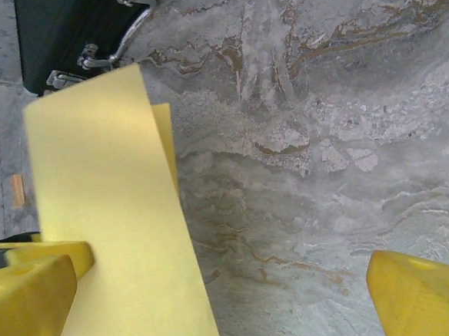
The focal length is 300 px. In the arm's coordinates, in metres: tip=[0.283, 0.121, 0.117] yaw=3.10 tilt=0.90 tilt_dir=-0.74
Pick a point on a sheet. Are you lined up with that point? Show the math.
Sheet: at (110, 215)
Going straight down, the gripper lands at: (349, 226)
Error right in the picture ≈ -0.100 m
Error up in the picture ≈ 0.008 m
Picture right, in the arm's axes = (cos(yaw), sin(yaw)) = (cos(3.10), sin(3.10)) = (-0.999, 0.042)
Picture up, in the arm's axes = (-sin(yaw), cos(yaw)) = (-0.042, -0.999)
Move = error right × picture right + error up × picture up = -0.100 × (-0.999, 0.042) + 0.008 × (-0.042, -0.999) = (0.100, -0.012) m
Goal = tip + move = (0.283, 0.121) + (0.100, -0.012) = (0.383, 0.109) m
Distance to move = √(0.100² + (-0.012)²) = 0.101 m
Lined up (within 0.02 m)? 0.101 ≥ 0.02, so no
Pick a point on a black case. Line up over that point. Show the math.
Black case: at (64, 16)
Going straight down, the gripper lands at: (349, 226)
Error right in the picture ≈ -0.224 m
Error up in the picture ≈ 0.185 m
Picture right, in the arm's axes = (cos(yaw), sin(yaw)) = (cos(3.10), sin(3.10)) = (-0.999, 0.042)
Picture up, in the arm's axes = (-sin(yaw), cos(yaw)) = (-0.042, -0.999)
Move = error right × picture right + error up × picture up = -0.224 × (-0.999, 0.042) + 0.185 × (-0.042, -0.999) = (0.216, -0.194) m
Goal = tip + move = (0.283, 0.121) + (0.216, -0.194) = (0.499, -0.073) m
Distance to move = √(0.216² + (-0.194)²) = 0.290 m
Lined up before the move (within 0.02 m)? 0.290 ≥ 0.02, so no
